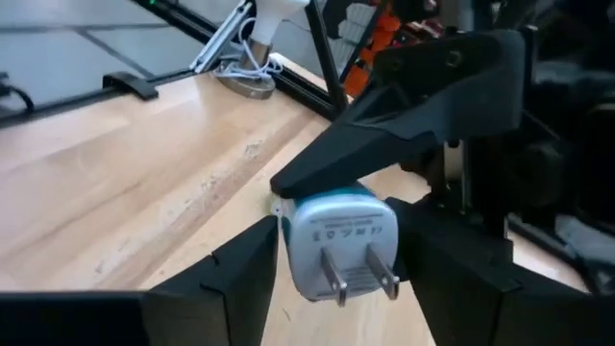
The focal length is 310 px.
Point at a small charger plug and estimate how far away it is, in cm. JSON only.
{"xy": [338, 224], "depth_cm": 8.8}
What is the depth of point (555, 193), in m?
0.112
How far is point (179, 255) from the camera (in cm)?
24.5
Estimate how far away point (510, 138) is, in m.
0.119
